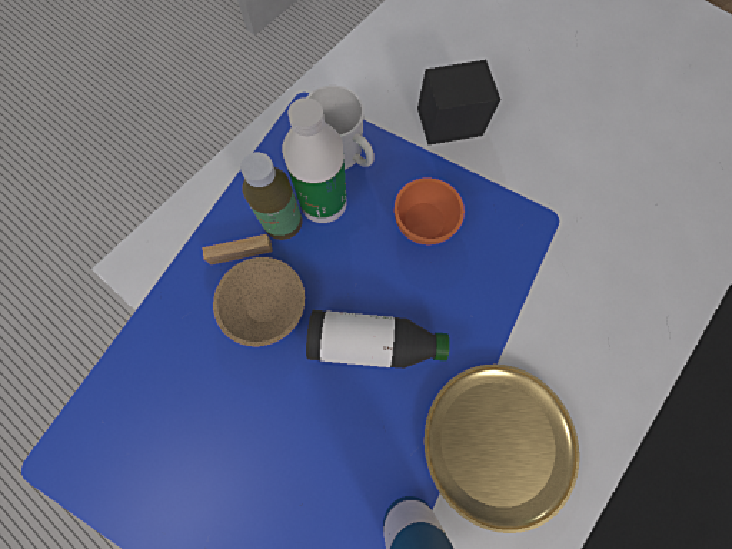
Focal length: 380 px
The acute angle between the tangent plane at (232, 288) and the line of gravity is 48°.
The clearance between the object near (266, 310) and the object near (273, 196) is 3.3 centimetres.
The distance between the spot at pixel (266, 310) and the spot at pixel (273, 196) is 13.7 centimetres.
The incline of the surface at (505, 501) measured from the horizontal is 1°.
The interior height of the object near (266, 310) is 2.2 centimetres.
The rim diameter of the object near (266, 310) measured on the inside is 9.1 centimetres.
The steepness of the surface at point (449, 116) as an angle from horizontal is 90°.
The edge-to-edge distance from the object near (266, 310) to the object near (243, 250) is 1.4 centimetres.
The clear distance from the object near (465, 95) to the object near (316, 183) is 13.2 centimetres.
